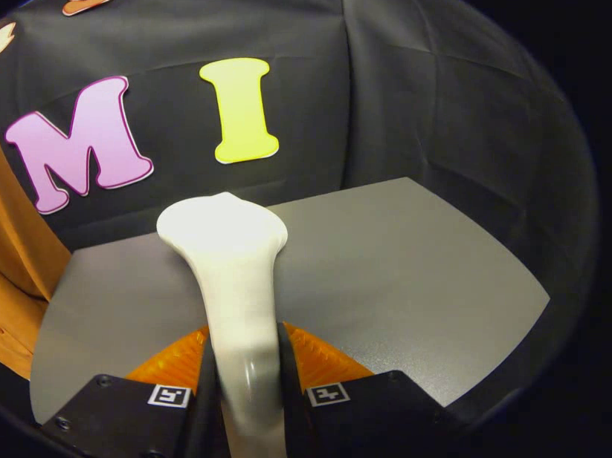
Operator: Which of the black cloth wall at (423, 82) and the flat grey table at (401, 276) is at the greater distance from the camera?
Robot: the black cloth wall
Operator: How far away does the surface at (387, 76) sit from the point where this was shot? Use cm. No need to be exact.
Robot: 57 cm
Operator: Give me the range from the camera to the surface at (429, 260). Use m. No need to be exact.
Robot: 0.19 m
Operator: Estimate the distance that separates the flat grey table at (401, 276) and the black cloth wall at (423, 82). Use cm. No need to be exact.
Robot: 68 cm
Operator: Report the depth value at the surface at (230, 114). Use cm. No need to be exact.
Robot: 53 cm
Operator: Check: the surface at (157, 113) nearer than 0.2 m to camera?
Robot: no
